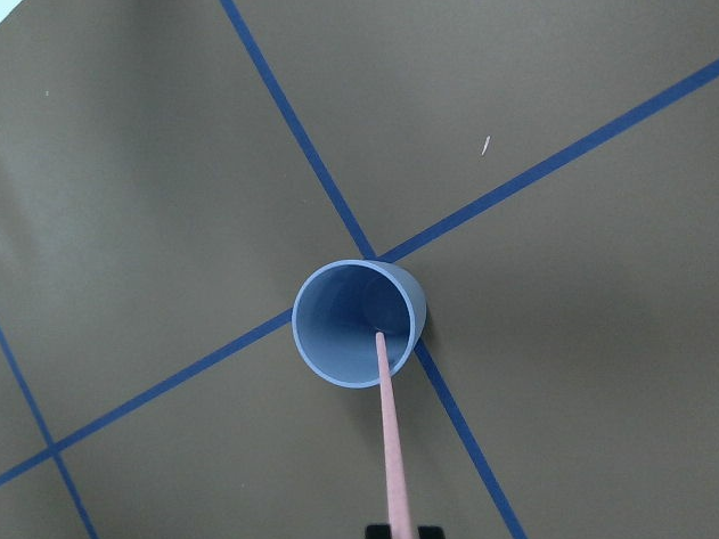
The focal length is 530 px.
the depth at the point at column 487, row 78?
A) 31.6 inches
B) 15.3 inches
B) 15.3 inches
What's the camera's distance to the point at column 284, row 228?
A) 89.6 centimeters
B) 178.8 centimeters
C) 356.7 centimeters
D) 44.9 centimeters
D) 44.9 centimeters
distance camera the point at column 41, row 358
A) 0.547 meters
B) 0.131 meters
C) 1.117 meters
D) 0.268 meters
A) 0.547 meters
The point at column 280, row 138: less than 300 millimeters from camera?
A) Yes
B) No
B) No
